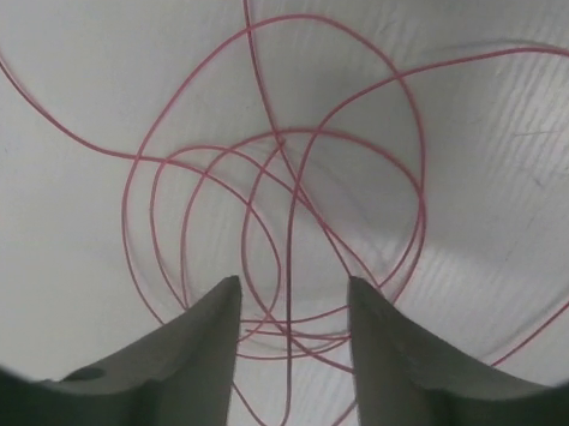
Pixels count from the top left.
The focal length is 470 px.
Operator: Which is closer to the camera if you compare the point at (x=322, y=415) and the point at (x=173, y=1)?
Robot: the point at (x=173, y=1)
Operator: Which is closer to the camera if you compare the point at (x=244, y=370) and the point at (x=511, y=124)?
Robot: the point at (x=511, y=124)
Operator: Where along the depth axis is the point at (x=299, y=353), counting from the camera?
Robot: 20.7 cm
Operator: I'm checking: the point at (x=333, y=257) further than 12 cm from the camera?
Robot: yes
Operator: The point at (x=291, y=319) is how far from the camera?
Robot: 20.2 cm
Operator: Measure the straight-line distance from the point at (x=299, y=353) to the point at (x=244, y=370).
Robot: 3.1 cm
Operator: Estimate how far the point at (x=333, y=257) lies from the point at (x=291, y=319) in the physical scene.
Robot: 3.7 cm
